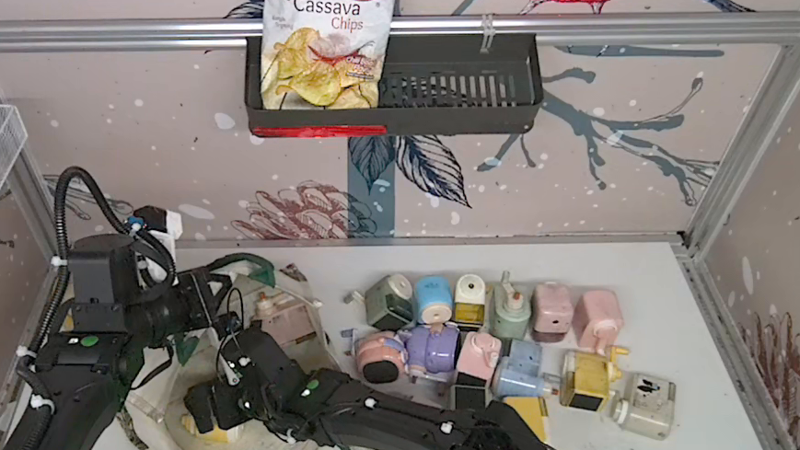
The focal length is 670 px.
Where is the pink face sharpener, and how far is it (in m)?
(379, 354), 1.001 m
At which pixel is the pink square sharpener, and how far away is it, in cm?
(600, 315), 103.5 cm
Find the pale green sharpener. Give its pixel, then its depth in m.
(511, 319), 1.047 m
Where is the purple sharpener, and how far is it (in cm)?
(438, 351), 101.0 cm
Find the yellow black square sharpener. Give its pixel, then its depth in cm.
(585, 378), 99.2 cm
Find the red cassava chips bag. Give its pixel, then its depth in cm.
(327, 28), 86.3 cm
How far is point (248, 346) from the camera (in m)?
0.78
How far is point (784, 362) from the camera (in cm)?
103.5
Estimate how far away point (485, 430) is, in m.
0.65
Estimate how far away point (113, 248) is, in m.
0.65
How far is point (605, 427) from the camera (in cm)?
99.0
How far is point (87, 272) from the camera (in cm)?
63.5
